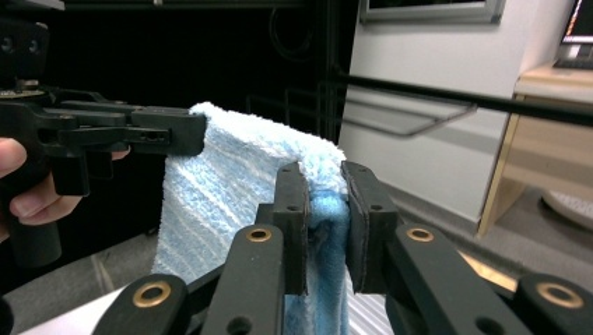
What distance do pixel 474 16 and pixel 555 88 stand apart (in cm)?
38.5

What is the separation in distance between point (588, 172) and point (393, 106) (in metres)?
0.787

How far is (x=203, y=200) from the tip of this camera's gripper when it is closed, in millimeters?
90

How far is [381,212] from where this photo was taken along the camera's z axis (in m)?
0.073

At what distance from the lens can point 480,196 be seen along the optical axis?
1334 mm

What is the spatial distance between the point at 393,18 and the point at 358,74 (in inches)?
12.74

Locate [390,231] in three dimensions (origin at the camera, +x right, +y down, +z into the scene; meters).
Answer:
(0.023, 0.015, 0.074)

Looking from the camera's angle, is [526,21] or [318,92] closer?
[526,21]

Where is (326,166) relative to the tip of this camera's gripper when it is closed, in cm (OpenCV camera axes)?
(0.2, -0.9, -0.9)

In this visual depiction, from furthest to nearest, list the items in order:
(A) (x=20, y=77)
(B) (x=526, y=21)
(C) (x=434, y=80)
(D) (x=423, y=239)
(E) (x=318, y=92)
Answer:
(E) (x=318, y=92), (C) (x=434, y=80), (B) (x=526, y=21), (A) (x=20, y=77), (D) (x=423, y=239)

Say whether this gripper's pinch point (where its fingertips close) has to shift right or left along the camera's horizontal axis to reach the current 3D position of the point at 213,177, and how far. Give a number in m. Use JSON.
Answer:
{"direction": "left", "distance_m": 0.056}

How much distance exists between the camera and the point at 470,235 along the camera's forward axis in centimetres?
140.8

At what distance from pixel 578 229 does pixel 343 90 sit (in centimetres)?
129.0

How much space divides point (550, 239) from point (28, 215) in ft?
5.903

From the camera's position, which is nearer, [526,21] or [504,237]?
[526,21]

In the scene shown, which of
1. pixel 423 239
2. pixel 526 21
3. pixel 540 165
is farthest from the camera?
pixel 540 165

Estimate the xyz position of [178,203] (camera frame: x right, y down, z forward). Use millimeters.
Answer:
(-71, 21, 184)

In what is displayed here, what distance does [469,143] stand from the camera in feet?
4.281

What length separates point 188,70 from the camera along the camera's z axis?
1.216 meters

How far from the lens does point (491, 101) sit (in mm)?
920

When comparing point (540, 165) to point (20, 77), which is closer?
point (20, 77)

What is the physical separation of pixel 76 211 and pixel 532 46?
182.6 cm

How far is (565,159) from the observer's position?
3.595 ft

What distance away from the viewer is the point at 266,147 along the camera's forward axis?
5.08 inches

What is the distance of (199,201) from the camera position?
0.582 feet

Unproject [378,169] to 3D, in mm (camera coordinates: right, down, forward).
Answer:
(469, 7, 1715)

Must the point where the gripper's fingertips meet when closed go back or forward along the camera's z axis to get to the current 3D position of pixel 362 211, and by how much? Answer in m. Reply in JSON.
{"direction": "back", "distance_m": 0.036}
